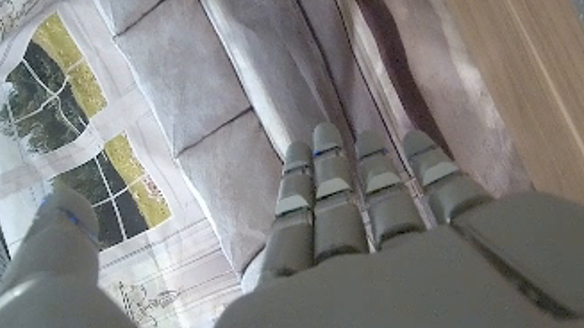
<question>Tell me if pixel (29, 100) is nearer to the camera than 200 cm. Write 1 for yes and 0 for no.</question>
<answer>1</answer>
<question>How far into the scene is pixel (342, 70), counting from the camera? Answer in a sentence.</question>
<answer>Its depth is about 57.2 cm.</answer>
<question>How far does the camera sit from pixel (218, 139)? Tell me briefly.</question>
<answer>Close to 57.7 cm.</answer>
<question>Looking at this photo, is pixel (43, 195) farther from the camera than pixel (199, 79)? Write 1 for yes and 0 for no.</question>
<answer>1</answer>
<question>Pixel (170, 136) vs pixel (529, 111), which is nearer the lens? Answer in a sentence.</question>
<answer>It looks like pixel (529, 111) is nearer.</answer>
